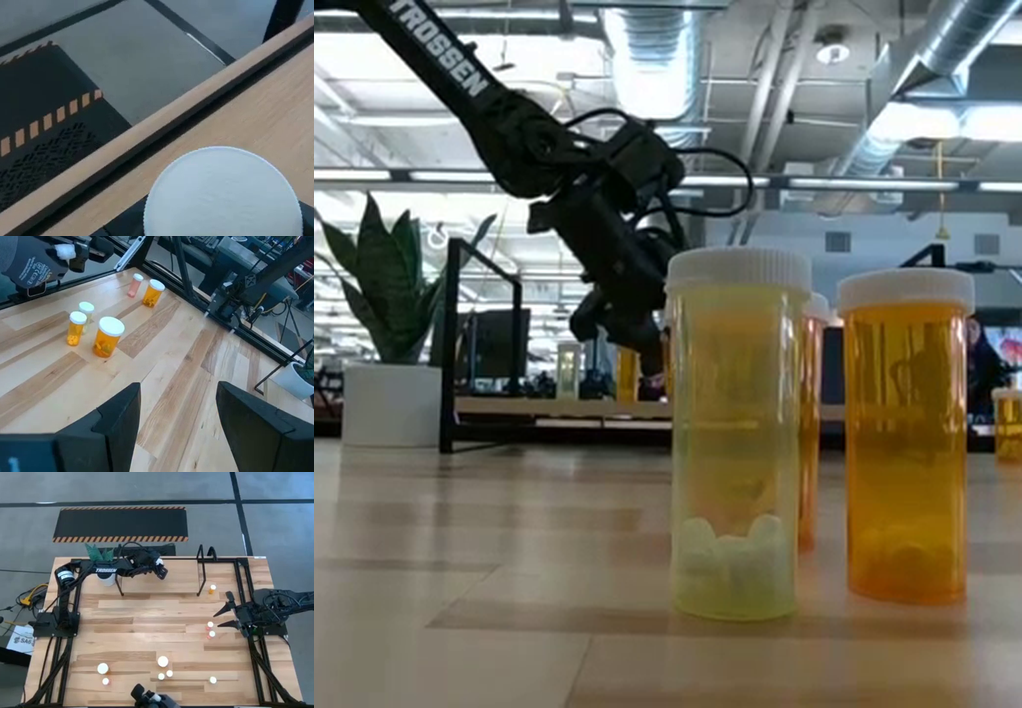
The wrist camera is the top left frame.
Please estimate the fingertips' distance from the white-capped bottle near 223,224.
~3.3 centimeters
